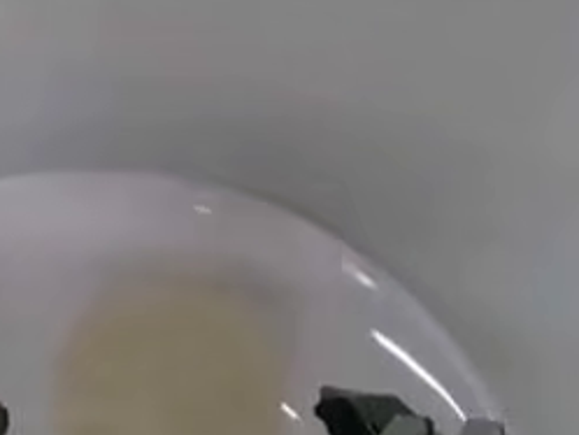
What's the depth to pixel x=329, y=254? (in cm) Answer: ~28.6 cm.
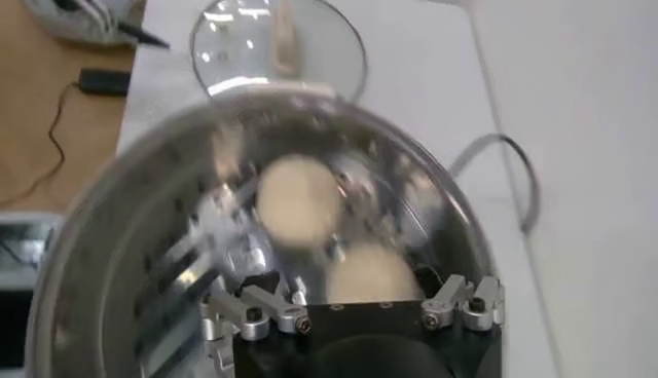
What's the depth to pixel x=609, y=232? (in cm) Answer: ~39.9 cm.
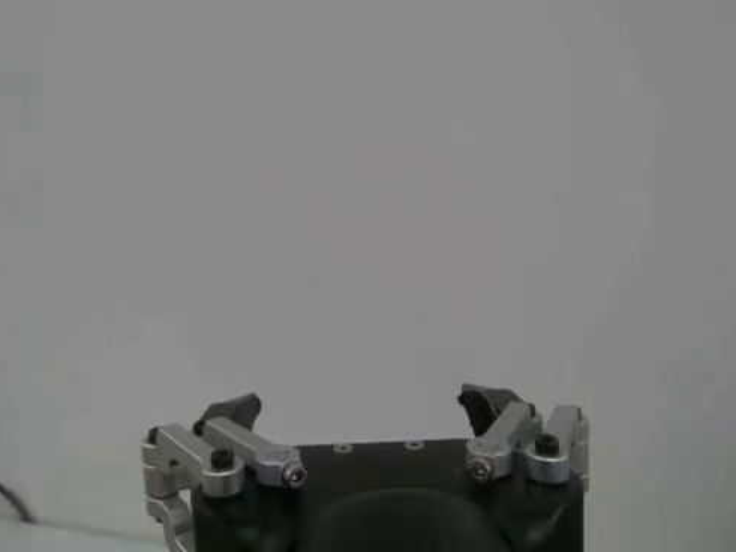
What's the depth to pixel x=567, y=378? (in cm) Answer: ~42.7 cm.
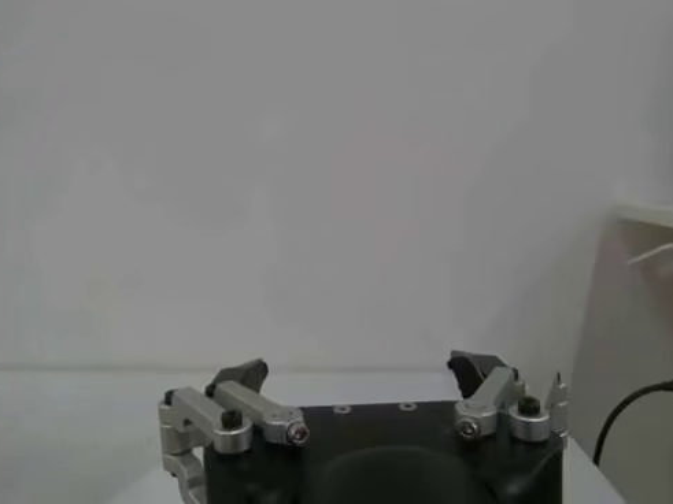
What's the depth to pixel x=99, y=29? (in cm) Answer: ~50.2 cm.
